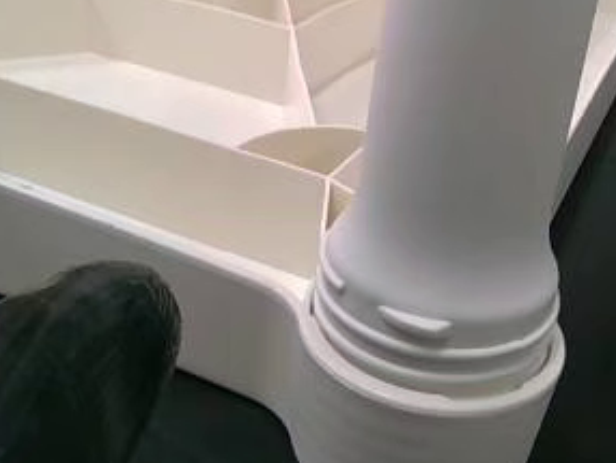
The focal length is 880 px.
Q1. Distance of the spot at pixel (x=406, y=304) from the lens? No need to be exact.
A1. The spot at pixel (x=406, y=304) sits about 17 cm away.

Q2. How far are the spot at pixel (x=446, y=421) and the spot at pixel (x=281, y=287) from each other? No need to be exact.
A2. Around 5 cm.

Q3. Depth of the spot at pixel (x=14, y=360) from the viewer? No need to be exact.
A3. Looks like 7 cm.

Q4. For this image, determine the depth of the spot at pixel (x=565, y=26). No need to be exact.
A4. It's about 15 cm away.

Q5. I need to know which of the spot at pixel (x=281, y=287) and the spot at pixel (x=446, y=421) is farther from the camera.
A5. It would be the spot at pixel (x=281, y=287).

